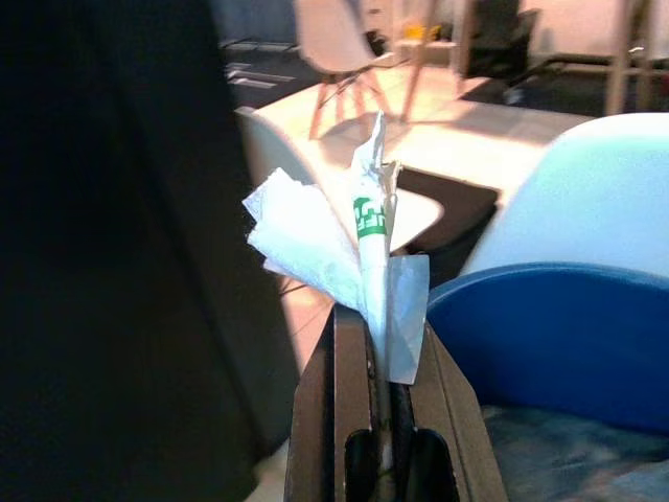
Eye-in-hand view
Need the farther of the spot at (282, 204) and the spot at (303, 451) from the camera. Answer in a sentence. Answer: From the camera's viewpoint, the farther of the spot at (282, 204) and the spot at (303, 451) is the spot at (282, 204).
camera to the spot at (228, 369) distance pls
Report lengths in cm. Answer in a sentence. Answer: From the viewpoint of this photo, the spot at (228, 369) is 81.0 cm away.
The spot at (264, 242) and the spot at (405, 383): which is further from the camera? Answer in a sentence. Answer: Comparing the spot at (264, 242) with the spot at (405, 383), the object at greater depth is the spot at (264, 242).
At what distance from the camera does the spot at (456, 452) appear in cm? Answer in a sentence. Answer: The distance from the camera to the spot at (456, 452) is 6.5 cm.
Any idea how far the spot at (282, 204) is from the spot at (330, 386) in cm? Answer in a sentence. Answer: From the spot at (282, 204) to the spot at (330, 386) it is 6.2 cm.
Depth to the spot at (330, 386), please. Report lengths in cm. Answer in a sentence. Answer: From the viewpoint of this photo, the spot at (330, 386) is 7.5 cm away.
